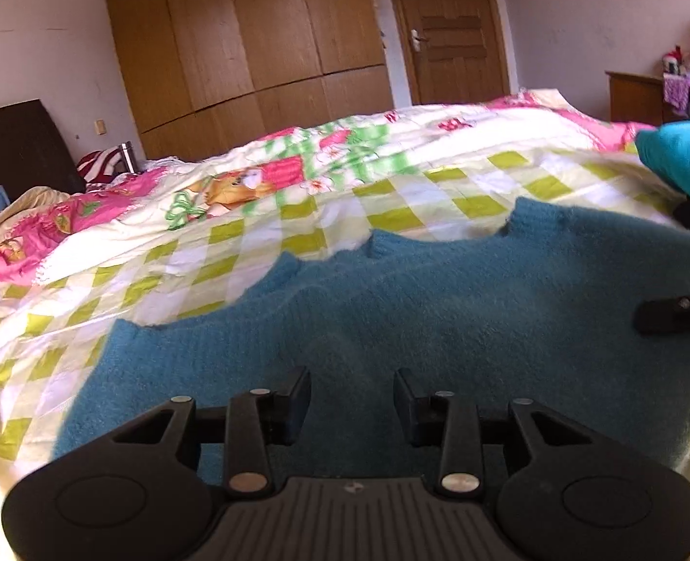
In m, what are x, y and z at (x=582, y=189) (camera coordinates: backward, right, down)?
(-0.391, 0.308, -0.122)

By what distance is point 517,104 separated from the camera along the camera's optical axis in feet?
3.130

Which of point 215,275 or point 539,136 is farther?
point 539,136

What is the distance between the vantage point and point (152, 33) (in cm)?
163.8

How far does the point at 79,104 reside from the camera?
1328mm

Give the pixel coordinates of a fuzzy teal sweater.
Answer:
(447,304)

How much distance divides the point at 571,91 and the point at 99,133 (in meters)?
2.968

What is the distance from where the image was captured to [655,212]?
0.307 meters

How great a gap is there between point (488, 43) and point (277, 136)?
2517 mm

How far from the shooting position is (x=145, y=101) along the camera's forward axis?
1.860 metres

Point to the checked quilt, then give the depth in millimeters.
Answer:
[253,246], 435 millimeters

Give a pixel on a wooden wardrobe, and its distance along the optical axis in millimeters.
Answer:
(253, 52), 1814 millimeters

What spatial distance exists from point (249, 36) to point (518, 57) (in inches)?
84.54

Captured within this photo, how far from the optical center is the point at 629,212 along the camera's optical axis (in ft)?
1.056

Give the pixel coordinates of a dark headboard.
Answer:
(10, 149)

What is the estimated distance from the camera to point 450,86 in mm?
2527

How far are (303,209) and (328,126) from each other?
0.623m

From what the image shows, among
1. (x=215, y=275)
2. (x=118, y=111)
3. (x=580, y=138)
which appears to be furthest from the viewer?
(x=118, y=111)

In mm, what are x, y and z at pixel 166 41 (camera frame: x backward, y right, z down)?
(-1686, -1110, -1482)

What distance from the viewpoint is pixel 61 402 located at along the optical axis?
0.246 metres

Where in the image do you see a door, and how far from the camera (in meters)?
(452, 37), 2.319 meters
